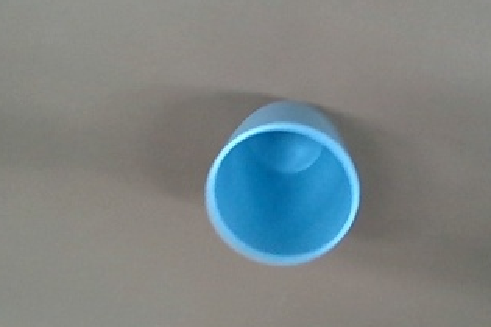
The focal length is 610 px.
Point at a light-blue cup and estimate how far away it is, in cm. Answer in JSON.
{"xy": [284, 190], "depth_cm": 40.1}
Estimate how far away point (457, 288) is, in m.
0.444
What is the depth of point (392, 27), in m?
0.383
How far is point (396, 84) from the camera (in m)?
0.396
